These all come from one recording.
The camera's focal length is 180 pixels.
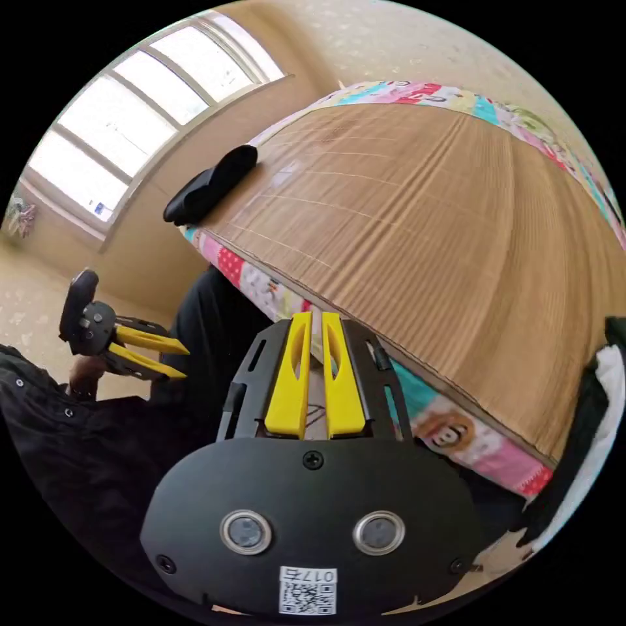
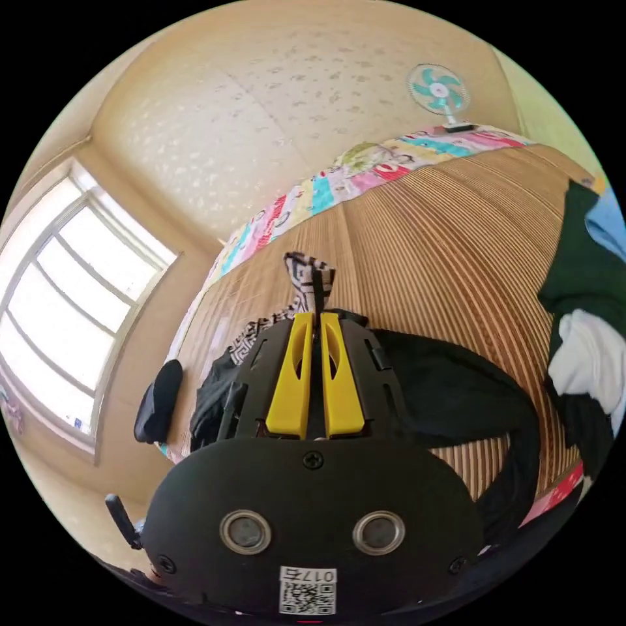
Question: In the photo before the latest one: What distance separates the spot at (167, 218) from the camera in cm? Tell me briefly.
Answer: Close to 46.5 cm.

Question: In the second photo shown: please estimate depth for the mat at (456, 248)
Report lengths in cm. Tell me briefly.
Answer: Looks like 25.1 cm.

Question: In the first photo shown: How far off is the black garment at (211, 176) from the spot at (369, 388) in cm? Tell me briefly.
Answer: Roughly 65.4 cm.

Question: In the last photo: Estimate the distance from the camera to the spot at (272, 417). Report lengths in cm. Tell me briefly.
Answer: 6.1 cm.

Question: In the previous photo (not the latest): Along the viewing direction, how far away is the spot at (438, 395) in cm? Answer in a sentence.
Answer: It's about 14.7 cm away.

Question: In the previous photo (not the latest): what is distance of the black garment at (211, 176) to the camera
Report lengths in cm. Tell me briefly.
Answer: Approximately 39.8 cm.

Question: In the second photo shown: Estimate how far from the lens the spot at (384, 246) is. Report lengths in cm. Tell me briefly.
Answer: Roughly 35.7 cm from the viewpoint.

